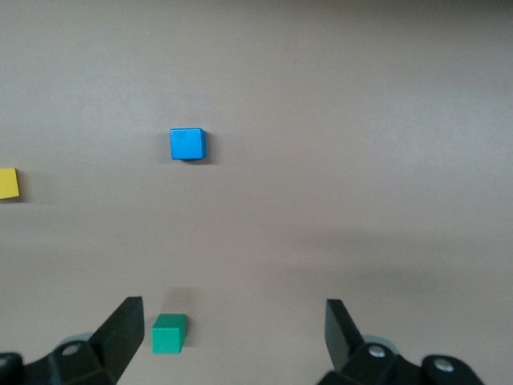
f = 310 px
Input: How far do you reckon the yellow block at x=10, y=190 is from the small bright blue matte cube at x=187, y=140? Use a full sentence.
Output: distance from the yellow block at x=10, y=190 to the small bright blue matte cube at x=187, y=140 is roughly 32.4 cm
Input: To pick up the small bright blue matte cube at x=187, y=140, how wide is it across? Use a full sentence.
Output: To grasp the small bright blue matte cube at x=187, y=140, the gripper must open about 5.5 cm.
